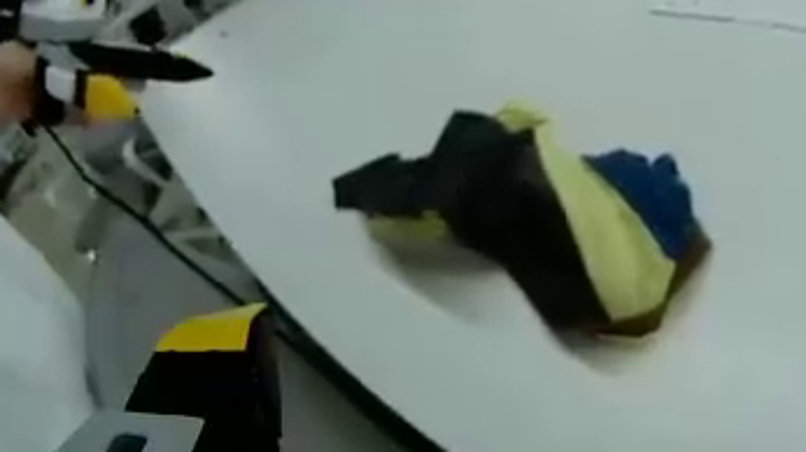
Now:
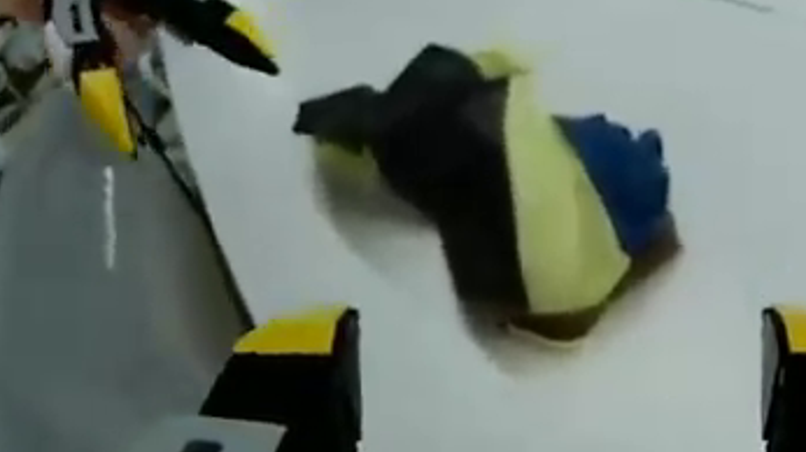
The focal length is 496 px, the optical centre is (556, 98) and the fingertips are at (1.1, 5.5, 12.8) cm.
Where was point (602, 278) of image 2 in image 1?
[657, 283]
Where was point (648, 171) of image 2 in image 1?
[671, 188]
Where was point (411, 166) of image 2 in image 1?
[472, 222]
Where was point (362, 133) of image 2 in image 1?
[418, 201]
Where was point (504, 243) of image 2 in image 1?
[574, 270]
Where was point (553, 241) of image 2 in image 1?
[613, 260]
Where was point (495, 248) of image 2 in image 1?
[566, 276]
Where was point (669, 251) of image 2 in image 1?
[702, 250]
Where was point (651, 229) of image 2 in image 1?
[684, 235]
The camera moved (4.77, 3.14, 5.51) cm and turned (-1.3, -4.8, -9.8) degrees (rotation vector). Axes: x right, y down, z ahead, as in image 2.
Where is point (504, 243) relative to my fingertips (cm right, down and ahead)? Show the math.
Match in image 1: (574, 270)
Lens distortion: small
Without the rotation = (574, 270) rotated by (1.3, 4.8, 9.8) degrees = (587, 262)
Shift in x = 587 - 504 = 83 px
Pixels from centre = 587 - 556 = 31 px
Depth = (focal length * move right - pixels from centre * move ahead) / shift = (496 * 4.77 - 31 * 5.51) / 83 = (2365.92 - 170.81) / 83 = 2195.11 / 83 = 26.4 cm
Right of the camera ≈ -2.9 cm
Down from the camera ≈ 8.0 cm
From the fingertips = (right, down, depth) - fingertips = (-2.9, 8.0, 26.4) - (1.1, 5.5, 12.8) = (-4.0, 2.5, 13.6) cm
If I closed now, would that point be between the fingertips? no
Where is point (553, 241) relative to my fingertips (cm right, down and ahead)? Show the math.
Match in image 1: (613, 260)
Lens distortion: small
Without the rotation = (613, 260) rotated by (1.3, 4.8, 9.8) degrees = (627, 260)
Shift in x = 627 - 553 = 74 px
Pixels from centre = 627 - 556 = 71 px
Depth = (focal length * move right - pixels from centre * move ahead) / shift = (496 * 4.77 - 71 * 5.51) / 74 = (2365.92 - 391.21) / 74 = 1974.71 / 74 = 26.7 cm
Right of the camera ≈ -0.2 cm
Down from the camera ≈ 8.0 cm
From the fingertips = (right, down, depth) - fingertips = (-0.2, 8.0, 26.7) - (1.1, 5.5, 12.8) = (-1.3, 2.5, 13.9) cm
If I closed now, would that point be between the fingertips? no
